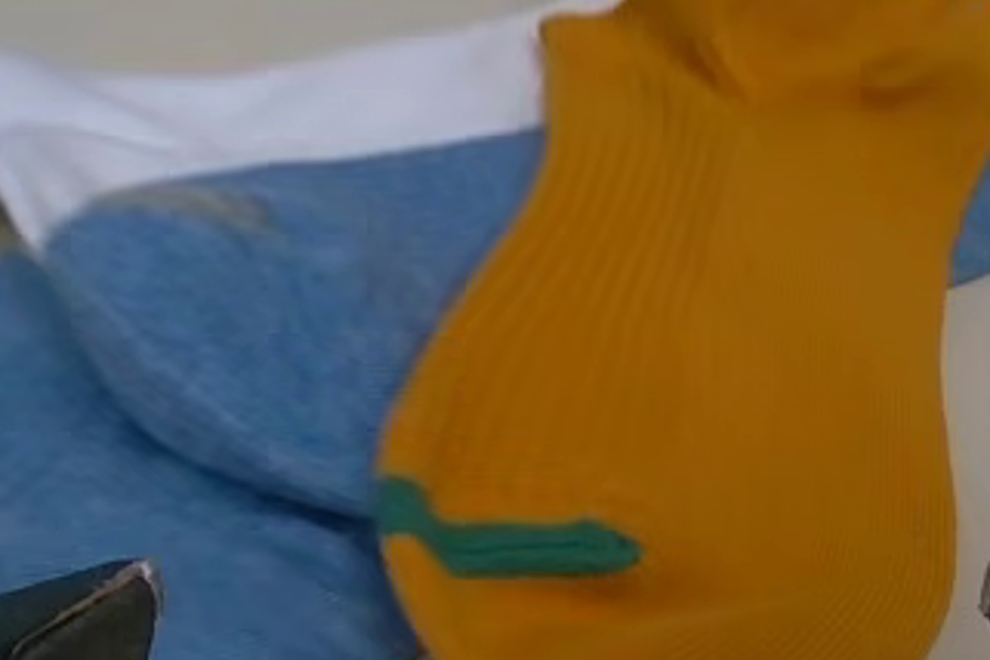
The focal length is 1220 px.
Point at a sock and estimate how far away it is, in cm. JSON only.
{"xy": [667, 519], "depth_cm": 16.8}
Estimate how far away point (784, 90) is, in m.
0.254
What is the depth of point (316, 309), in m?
0.184
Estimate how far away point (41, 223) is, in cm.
20.3
